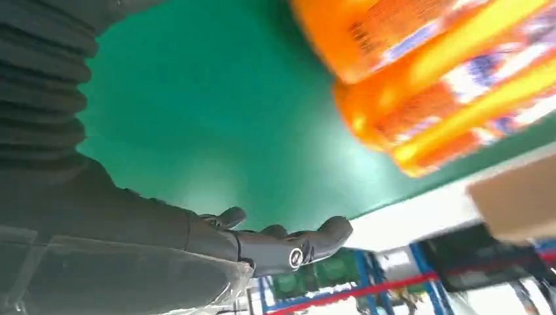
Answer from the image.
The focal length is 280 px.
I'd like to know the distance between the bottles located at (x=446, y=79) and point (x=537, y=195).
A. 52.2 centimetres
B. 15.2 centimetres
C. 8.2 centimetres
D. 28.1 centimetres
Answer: A. 52.2 centimetres
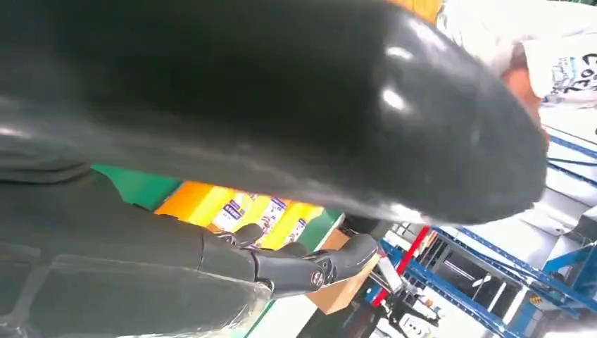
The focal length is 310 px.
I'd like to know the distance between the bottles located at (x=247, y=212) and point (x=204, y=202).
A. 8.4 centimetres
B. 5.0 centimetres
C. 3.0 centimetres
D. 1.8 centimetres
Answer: A. 8.4 centimetres
